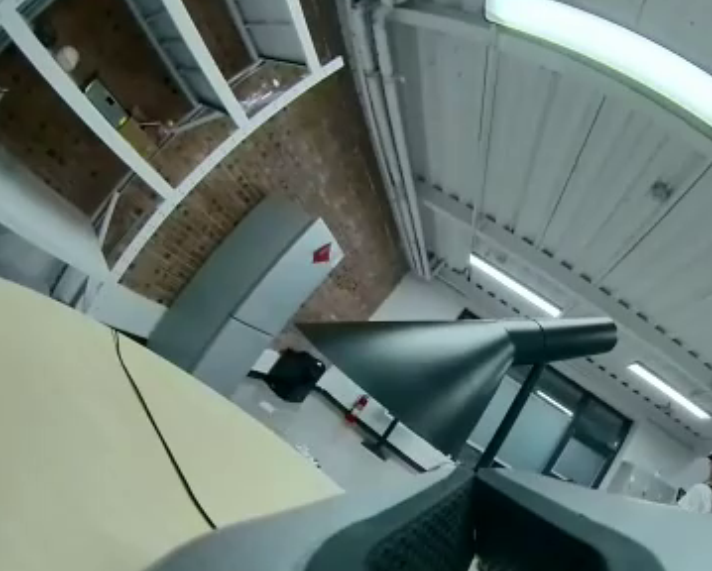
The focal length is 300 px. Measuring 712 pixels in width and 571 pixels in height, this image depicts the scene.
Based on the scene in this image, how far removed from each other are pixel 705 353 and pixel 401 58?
12.366 feet

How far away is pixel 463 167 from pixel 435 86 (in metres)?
0.789

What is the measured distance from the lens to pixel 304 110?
2.137 meters

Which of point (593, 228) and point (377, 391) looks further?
point (593, 228)

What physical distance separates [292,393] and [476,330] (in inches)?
135.78

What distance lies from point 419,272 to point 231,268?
314.1 cm

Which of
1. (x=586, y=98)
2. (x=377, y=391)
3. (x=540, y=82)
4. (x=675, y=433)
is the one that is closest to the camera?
(x=377, y=391)

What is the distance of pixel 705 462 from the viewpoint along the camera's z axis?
1978 millimetres

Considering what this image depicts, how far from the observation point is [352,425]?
4.108 m

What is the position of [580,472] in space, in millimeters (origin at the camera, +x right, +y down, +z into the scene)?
(3024, 2730, 2945)

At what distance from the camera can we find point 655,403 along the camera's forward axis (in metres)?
2.629

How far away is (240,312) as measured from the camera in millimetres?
1943

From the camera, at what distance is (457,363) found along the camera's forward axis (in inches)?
7.59

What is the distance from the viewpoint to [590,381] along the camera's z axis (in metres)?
3.321

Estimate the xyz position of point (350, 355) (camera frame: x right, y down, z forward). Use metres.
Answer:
(-0.005, 0.044, 0.192)

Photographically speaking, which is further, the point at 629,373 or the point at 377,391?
the point at 629,373

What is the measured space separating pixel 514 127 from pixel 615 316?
1.946 meters

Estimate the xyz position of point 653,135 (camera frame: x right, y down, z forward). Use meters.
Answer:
(1.484, -0.904, 1.019)

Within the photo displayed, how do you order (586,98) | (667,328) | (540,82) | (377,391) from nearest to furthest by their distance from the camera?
1. (377,391)
2. (586,98)
3. (540,82)
4. (667,328)

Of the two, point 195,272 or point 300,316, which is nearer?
point 195,272

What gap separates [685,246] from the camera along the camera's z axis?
120.0cm

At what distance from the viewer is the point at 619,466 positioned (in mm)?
2625

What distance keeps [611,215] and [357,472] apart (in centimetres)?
320.2
